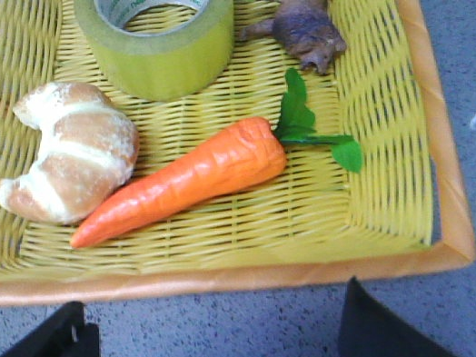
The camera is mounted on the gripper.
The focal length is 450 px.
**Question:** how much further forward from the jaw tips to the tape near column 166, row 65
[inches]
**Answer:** About 8.4 in, forward only.

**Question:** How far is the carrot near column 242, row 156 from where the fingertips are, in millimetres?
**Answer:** My estimate: 161 mm.

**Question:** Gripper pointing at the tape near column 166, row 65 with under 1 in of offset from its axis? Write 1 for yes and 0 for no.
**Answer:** 0

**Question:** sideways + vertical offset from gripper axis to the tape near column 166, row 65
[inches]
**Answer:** To line the gripper up with the tape near column 166, row 65 in its own frame, it should move 1.2 in to the left and 2.1 in up.

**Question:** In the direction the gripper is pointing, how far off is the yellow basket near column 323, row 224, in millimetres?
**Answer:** Approx. 162 mm.

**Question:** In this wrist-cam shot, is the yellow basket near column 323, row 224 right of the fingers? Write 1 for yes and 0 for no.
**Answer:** 1

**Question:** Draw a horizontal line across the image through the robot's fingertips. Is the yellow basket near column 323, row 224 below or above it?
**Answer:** The yellow basket near column 323, row 224 appears above the robot's fingertips in the image.

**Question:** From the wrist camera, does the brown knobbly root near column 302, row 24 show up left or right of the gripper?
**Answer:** My answer: right.

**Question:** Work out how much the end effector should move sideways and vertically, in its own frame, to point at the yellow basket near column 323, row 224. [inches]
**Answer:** You'd move 2.7 in to the right and 1.5 in down.

